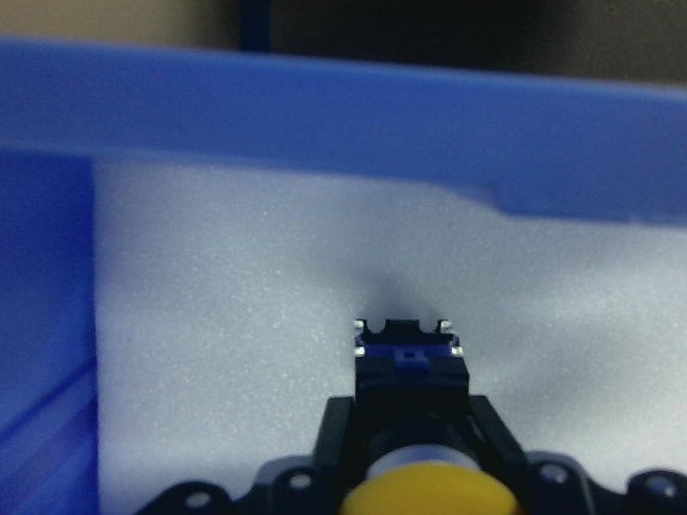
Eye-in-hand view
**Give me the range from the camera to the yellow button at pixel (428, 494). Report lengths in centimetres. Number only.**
10

